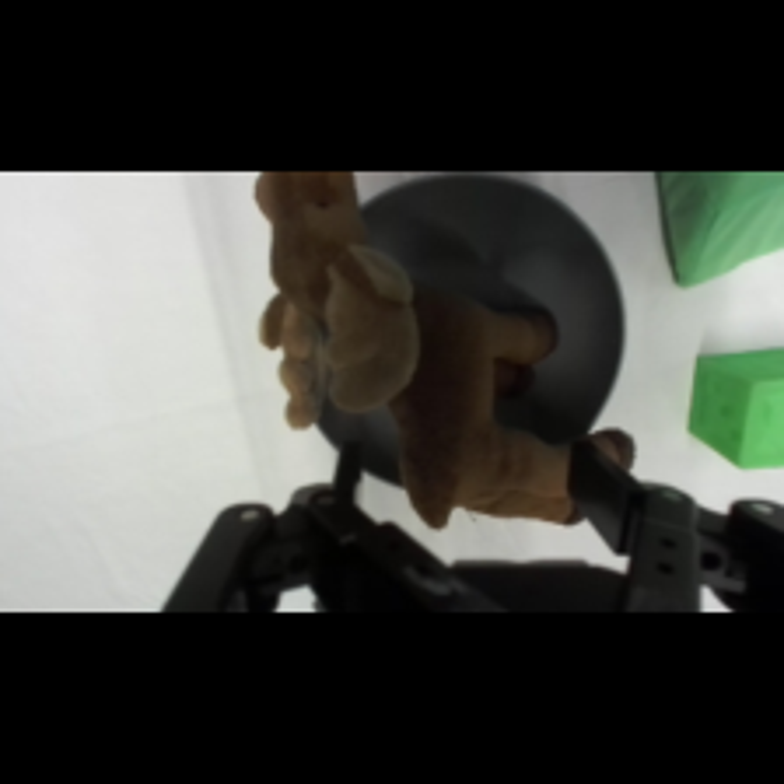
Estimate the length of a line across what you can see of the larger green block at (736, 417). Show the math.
Actual span ~ 6.7 cm
Endpoints: (736, 355), (736, 463)
Span in pixels = 463 - 355 = 108 px
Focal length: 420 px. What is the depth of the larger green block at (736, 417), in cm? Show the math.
Depth = focal length * actual span / span in pixels = 420 * 6.7 / 108 = 26.1 cm
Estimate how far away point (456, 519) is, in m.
0.326
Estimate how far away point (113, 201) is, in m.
0.266
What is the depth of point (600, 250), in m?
0.197
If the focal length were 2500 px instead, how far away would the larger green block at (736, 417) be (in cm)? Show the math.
Depth = focal length * actual span / span in pixels = 2500 * 6.7 / 108 = 155.1 cm
